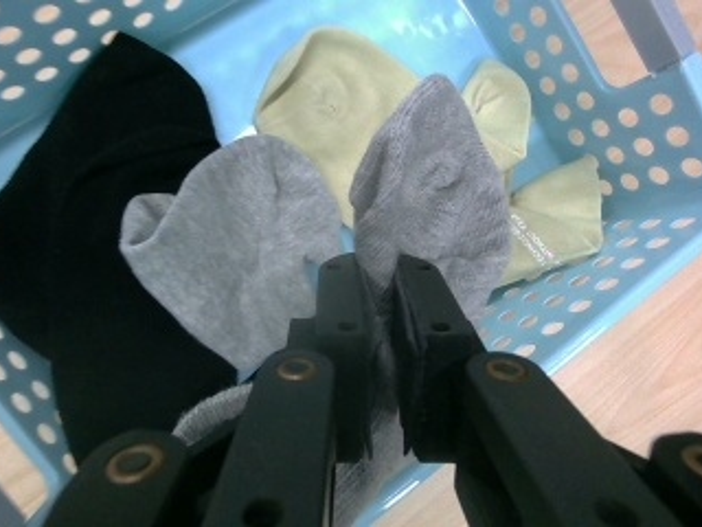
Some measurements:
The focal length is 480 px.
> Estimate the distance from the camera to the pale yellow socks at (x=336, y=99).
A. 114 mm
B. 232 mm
B
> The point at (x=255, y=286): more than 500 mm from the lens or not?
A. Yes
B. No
B
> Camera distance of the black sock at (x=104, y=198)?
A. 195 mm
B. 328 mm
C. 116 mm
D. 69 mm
A
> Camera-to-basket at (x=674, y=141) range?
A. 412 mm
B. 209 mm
B
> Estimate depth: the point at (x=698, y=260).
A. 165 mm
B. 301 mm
B
